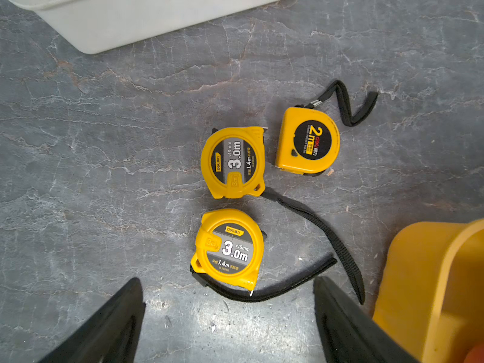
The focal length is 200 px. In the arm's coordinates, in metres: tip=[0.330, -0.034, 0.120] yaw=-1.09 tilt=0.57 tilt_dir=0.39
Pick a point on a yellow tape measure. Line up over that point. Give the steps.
Yellow tape measure: pixel (227, 256)
Spot straight below the gripper: (221, 249)
Gap right in the image ~ 0.006 m
Gap up in the image ~ -0.005 m
Image right, in the arm's axes = (cos(yaw), sin(yaw)) = (cos(-1.09), sin(-1.09)) = (0.462, -0.887)
Image up, in the arm's axes = (-sin(yaw), cos(yaw)) = (0.887, 0.462)
Move = gap right * image right + gap up * image up = 0.006 * (0.462, -0.887) + (-0.005) * (0.887, 0.462) = (-0.002, -0.008) m
Goal = tip + move = (0.330, -0.034) + (-0.002, -0.008) = (0.328, -0.042) m
Length of the move = sqrt((-0.002)**2 + (-0.008)**2) = 0.008 m
Lined up before the move (within 0.02 m)? 0.008 < 0.02, so yes
